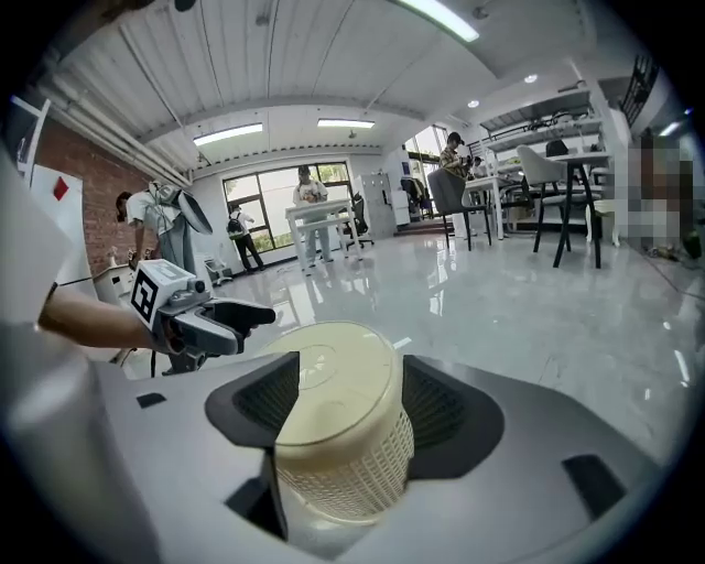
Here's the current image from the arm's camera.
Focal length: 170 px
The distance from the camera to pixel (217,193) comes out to 327 centimetres.
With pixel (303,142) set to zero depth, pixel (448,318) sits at -283 centimetres.
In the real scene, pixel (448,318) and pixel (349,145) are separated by 531 centimetres, point to point.
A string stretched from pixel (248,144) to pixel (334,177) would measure 246 centimetres.
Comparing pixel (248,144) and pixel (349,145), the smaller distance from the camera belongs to pixel (248,144).
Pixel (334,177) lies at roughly 446 centimetres from the camera.
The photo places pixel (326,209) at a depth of 192 centimetres.
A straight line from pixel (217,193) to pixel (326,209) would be 356 centimetres long.
